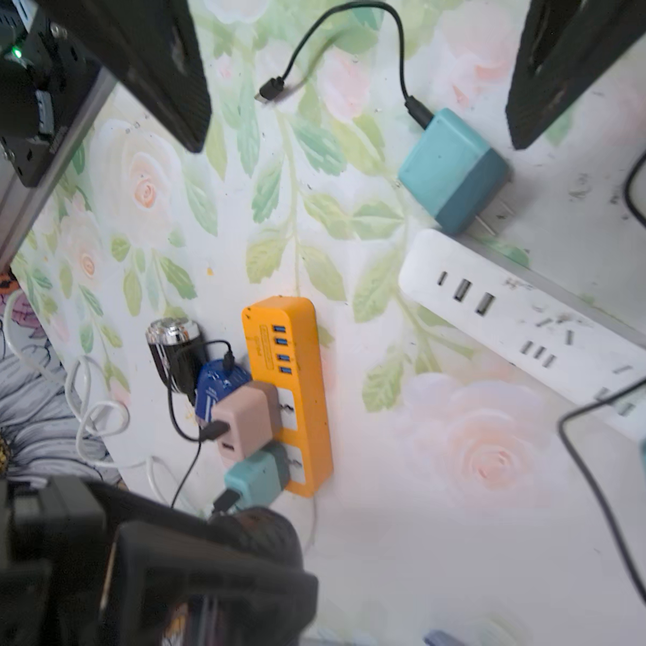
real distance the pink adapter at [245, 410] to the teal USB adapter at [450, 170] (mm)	202
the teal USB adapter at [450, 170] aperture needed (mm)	48
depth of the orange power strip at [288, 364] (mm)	280
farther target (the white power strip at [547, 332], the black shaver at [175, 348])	black shaver
